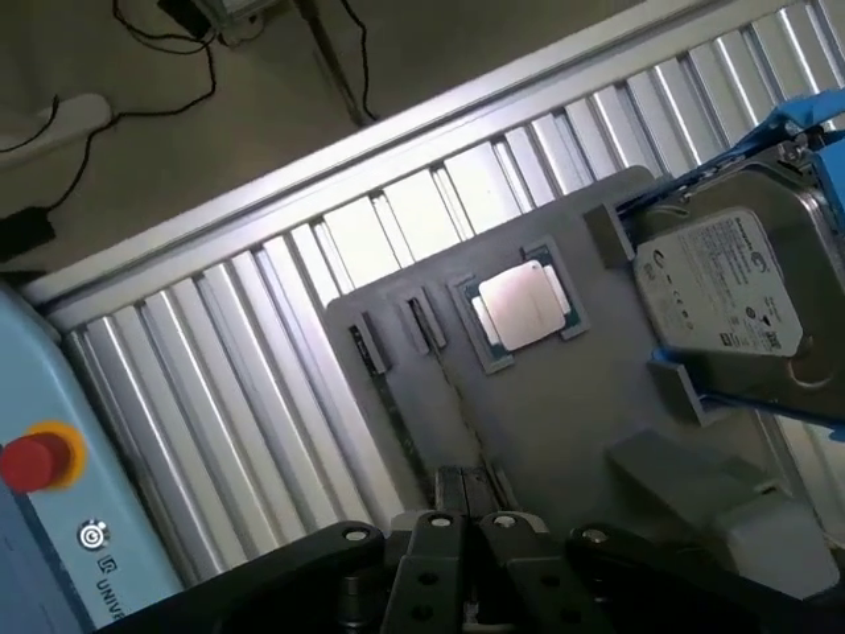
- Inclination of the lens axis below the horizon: 89°
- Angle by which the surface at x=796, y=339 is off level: 88°
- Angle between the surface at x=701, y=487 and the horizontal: 84°
